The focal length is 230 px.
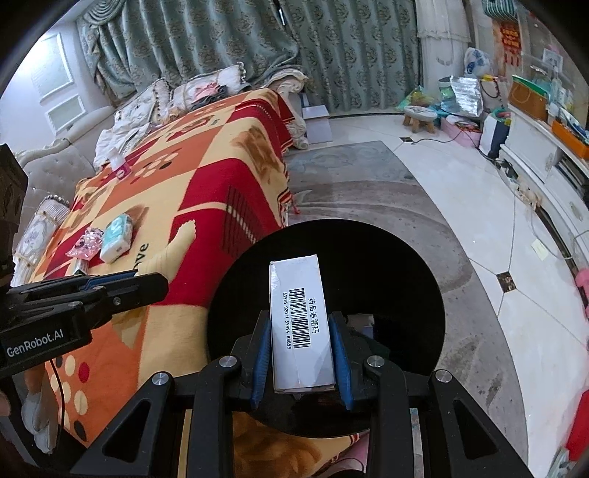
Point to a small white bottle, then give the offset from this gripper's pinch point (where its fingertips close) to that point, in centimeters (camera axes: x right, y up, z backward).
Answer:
(119, 163), offset (-50.4, 31.5, -32.8)

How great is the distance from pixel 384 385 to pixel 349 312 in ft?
0.883

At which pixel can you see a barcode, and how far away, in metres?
[300, 323], 0.105 metres

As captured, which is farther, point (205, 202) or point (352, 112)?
point (352, 112)

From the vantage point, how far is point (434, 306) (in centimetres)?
15.6

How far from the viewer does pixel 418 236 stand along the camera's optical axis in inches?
29.85

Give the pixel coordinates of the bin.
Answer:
[386,264]

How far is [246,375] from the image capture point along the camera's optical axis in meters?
0.073

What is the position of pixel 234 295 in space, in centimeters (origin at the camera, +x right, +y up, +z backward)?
(-6.1, -3.3, -21.8)

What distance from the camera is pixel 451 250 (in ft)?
2.274

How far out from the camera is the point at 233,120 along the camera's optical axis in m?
0.513

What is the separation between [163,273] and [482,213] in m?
1.157

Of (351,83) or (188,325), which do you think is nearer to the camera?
(188,325)

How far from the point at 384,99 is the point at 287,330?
90.81 inches

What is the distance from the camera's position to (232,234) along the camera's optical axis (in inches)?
10.49

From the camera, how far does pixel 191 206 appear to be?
0.908 ft

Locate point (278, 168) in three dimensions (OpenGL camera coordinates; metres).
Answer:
(-0.045, 0.240, -0.548)

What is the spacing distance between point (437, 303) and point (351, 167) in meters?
1.092

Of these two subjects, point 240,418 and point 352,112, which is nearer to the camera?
point 240,418

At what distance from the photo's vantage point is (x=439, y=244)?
71.9 centimetres
